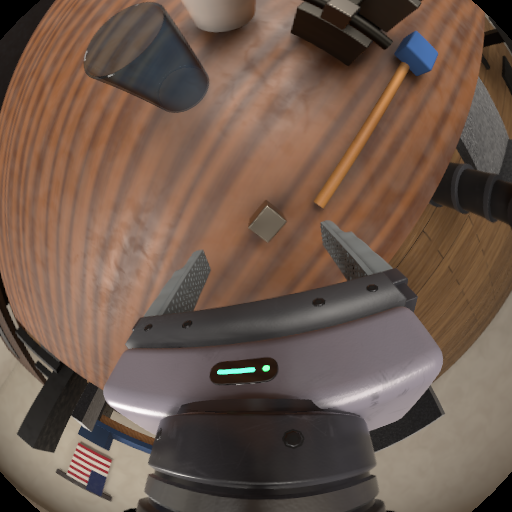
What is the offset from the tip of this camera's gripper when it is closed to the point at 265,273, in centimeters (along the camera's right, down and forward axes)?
(0.7, 3.4, 10.6)

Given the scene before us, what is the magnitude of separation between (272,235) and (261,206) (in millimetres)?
39

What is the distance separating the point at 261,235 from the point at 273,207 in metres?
0.036

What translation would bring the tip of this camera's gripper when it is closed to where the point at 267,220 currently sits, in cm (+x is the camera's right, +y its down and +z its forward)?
(0.6, -3.1, 3.2)

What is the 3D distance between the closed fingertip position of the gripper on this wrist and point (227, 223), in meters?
0.094

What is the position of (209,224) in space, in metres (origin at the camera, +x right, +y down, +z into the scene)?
(-0.062, -0.042, 0.261)

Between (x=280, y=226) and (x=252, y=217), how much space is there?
0.039m

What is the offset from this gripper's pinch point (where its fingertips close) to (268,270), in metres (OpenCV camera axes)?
(0.011, 0.029, 0.104)

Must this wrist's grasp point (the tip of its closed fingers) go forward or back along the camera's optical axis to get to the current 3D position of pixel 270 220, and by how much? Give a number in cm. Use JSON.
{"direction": "forward", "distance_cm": 3.2}

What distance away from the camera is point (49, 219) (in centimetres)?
25.1

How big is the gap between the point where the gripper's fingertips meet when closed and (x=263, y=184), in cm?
9.6

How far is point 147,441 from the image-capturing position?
1.260 metres

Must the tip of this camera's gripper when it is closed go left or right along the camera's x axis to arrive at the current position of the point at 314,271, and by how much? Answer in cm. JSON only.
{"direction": "right", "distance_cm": 8.0}

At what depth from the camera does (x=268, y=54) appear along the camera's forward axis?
16.2cm

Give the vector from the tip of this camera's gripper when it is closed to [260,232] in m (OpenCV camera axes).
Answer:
(-0.001, -0.018, 0.038)

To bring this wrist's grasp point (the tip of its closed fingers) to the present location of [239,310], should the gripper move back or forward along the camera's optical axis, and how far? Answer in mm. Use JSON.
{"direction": "back", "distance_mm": 111}

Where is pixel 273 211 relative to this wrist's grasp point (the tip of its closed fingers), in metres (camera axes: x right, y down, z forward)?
(0.012, -0.040, 0.028)

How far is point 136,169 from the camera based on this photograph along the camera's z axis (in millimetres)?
227

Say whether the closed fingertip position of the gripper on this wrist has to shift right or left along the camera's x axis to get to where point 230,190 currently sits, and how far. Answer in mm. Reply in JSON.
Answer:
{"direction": "left", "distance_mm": 38}

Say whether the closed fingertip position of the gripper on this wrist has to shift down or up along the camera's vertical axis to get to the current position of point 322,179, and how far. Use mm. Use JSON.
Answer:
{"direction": "up", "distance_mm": 89}
